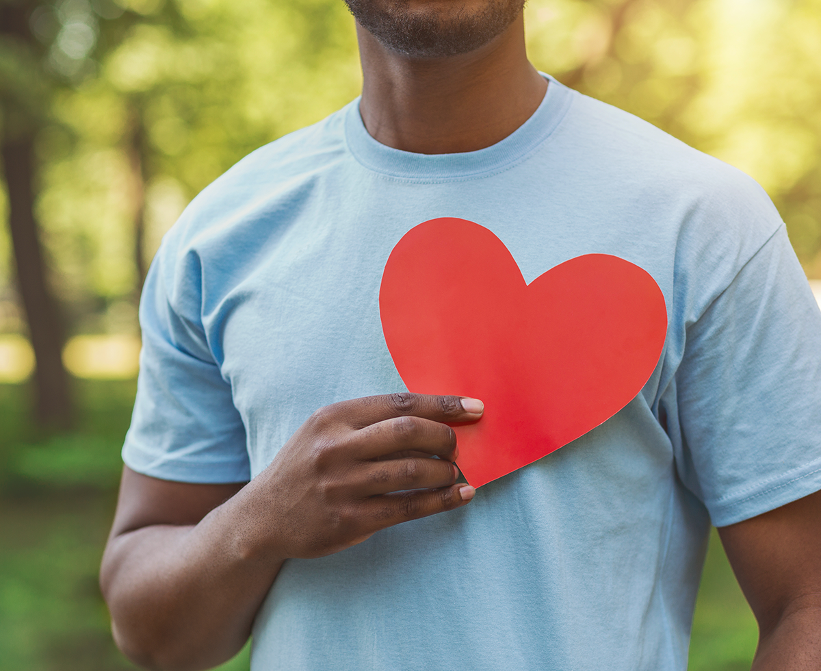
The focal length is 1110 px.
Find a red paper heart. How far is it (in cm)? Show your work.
Pixel: (517, 338)
Edge pixels: (379, 294), (645, 380)
Span in pixels = √((645 − 379)² + (380 − 294)²) = 280 px
True span ≈ 17.2 cm
Depth = focal length × true span ÷ span in pixels = 1110 × 17.2 ÷ 280 = 68.2 cm
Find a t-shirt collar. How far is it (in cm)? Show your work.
Pixel: (458, 160)
Edge pixels: (358, 160), (559, 120)
Span in pixels = √((559 − 358)² + (160 − 120)²) = 205 px
True span ≈ 13.4 cm
Depth = focal length × true span ÷ span in pixels = 1110 × 13.4 ÷ 205 = 72.6 cm
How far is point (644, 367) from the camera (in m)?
0.662
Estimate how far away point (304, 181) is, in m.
0.757
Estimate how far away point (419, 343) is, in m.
0.691
